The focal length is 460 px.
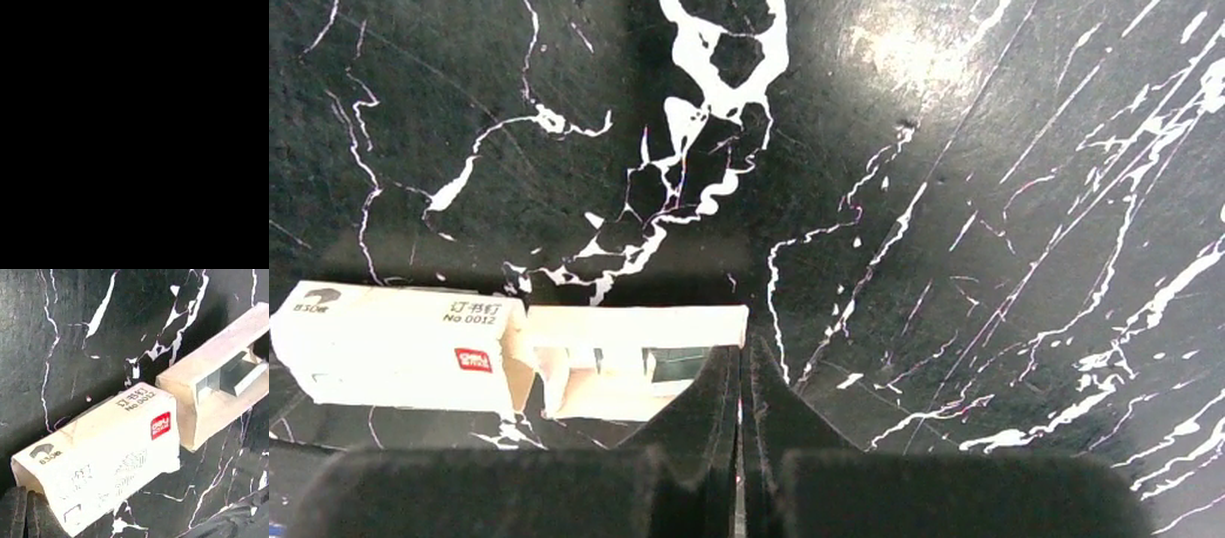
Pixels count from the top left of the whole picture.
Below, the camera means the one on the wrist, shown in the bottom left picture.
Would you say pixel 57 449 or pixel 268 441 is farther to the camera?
pixel 268 441

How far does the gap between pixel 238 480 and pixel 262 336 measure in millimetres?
101

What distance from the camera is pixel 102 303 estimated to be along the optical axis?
0.463 feet

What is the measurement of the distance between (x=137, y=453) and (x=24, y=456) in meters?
0.037

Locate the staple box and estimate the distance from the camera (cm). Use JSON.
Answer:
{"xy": [99, 459], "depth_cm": 13.8}

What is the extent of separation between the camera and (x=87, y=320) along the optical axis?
139 millimetres

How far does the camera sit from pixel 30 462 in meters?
0.130

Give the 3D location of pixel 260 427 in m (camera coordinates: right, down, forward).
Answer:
(0.061, 0.012, 0.248)

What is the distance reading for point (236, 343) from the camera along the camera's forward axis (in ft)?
0.568

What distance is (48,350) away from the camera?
5.23 inches

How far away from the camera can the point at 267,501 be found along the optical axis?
0.984ft

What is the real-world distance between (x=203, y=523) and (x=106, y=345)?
0.142 m

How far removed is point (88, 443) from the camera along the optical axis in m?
0.136

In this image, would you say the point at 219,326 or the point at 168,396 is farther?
the point at 219,326

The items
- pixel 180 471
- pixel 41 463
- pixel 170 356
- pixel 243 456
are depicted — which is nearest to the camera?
pixel 41 463

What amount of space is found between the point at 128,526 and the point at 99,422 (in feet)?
0.246

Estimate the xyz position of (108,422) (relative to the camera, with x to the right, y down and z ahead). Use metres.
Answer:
(-0.008, 0.006, 0.142)

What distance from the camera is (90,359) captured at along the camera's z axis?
14.6 centimetres
